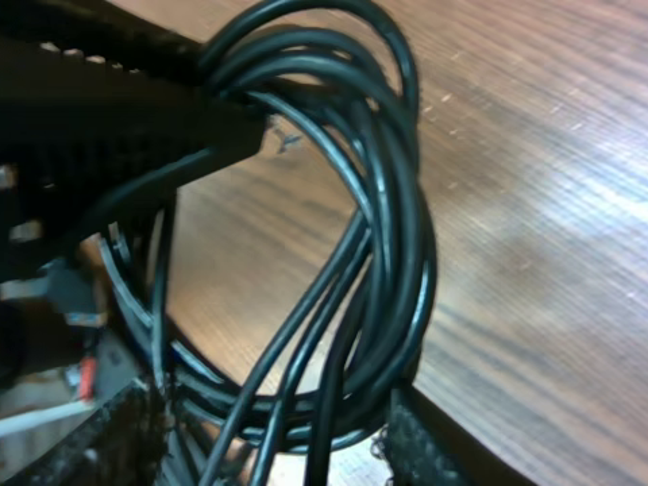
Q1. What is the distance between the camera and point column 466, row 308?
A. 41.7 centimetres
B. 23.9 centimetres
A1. B

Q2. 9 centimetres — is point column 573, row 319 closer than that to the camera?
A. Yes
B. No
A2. B

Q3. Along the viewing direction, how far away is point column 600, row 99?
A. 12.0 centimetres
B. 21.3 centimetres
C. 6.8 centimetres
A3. B

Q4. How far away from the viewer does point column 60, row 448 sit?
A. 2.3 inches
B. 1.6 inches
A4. A

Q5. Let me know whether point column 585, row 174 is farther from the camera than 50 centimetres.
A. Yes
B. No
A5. B

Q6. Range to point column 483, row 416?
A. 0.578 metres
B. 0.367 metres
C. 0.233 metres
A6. C

